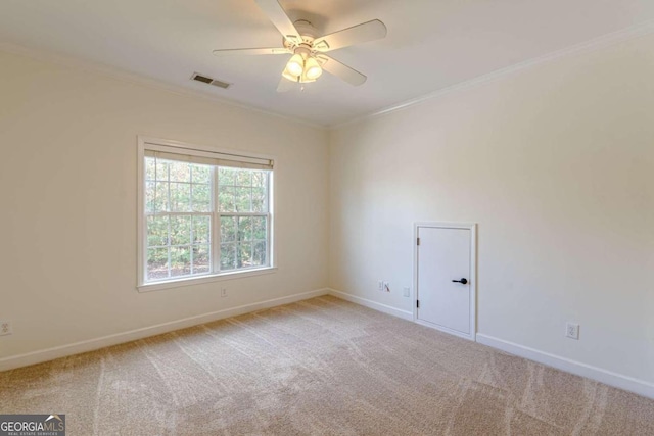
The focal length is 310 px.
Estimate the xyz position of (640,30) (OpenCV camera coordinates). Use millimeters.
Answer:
(2385, -1432, 2346)

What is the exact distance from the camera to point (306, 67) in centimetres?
237

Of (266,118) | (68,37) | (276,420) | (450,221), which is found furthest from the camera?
(266,118)

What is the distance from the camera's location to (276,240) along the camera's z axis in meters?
4.50

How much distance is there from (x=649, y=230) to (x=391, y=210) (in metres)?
2.43

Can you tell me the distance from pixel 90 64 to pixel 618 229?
4.90m

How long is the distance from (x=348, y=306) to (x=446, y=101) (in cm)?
300

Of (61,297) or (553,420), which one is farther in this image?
(61,297)

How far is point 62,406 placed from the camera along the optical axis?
217 centimetres

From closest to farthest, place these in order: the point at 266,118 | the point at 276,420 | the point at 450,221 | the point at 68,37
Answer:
the point at 276,420 → the point at 68,37 → the point at 450,221 → the point at 266,118

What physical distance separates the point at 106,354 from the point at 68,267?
0.91 metres

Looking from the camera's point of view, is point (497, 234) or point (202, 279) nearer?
point (497, 234)

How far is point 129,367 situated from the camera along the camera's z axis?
2.72m

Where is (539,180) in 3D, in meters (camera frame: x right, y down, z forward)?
(1.98, -0.35, 2.88)

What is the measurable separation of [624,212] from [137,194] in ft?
14.7

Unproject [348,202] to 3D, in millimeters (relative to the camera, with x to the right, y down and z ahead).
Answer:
(344, -240, 4824)

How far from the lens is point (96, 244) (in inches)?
121

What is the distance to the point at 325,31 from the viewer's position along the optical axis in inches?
96.0

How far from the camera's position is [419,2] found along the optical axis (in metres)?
2.09

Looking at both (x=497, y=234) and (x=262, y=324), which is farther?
(x=262, y=324)

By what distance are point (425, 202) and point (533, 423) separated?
235cm

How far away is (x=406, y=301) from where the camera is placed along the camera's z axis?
13.1 feet

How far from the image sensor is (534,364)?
9.24 feet
